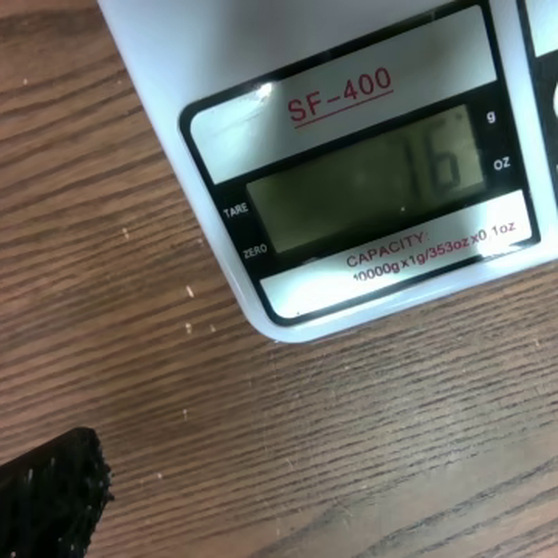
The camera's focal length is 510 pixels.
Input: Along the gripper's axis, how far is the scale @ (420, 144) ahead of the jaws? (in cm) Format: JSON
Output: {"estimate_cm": 4.1}
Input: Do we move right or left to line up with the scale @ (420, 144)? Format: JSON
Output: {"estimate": "right"}
